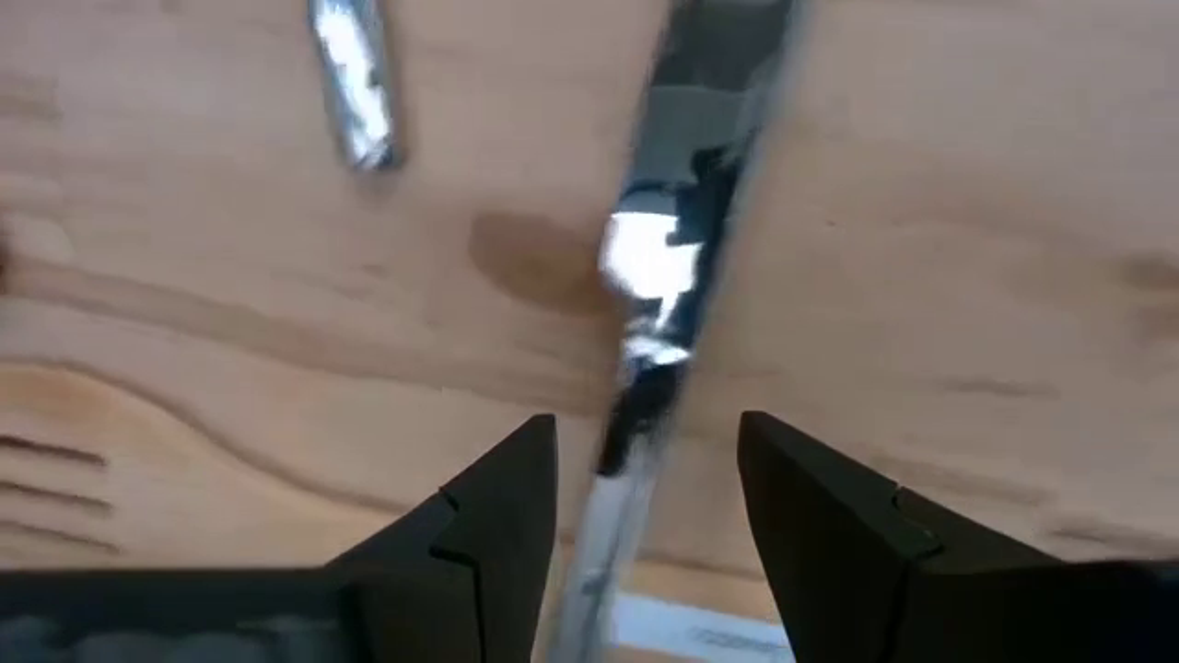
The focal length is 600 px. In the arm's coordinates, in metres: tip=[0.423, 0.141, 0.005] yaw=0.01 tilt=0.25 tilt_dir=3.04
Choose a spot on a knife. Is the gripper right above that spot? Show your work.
Knife: pixel (656, 315)
Where the gripper would land: (659, 430)
Error right in the picture ≈ -0.002 m
Error up in the picture ≈ 0.021 m
Picture right, in the arm's axes = (cos(yaw), sin(yaw)) = (cos(0.01), sin(0.01)) = (1.000, 0.010)
Picture up, in the arm's axes = (-sin(yaw), cos(yaw)) = (-0.010, 1.000)
Move = error right * picture right + error up * picture up = -0.002 * (1.000, 0.010) + 0.021 * (-0.010, 1.000) = (-0.002, 0.021) m
Target = tip + move = (0.423, 0.141) + (-0.002, 0.021) = (0.421, 0.162) m
Length of the move = sqrt((-0.002)^2 + 0.021^2) = 0.021 m
Lined up (within 0.02 m)? 0.021 >= 0.02, so no
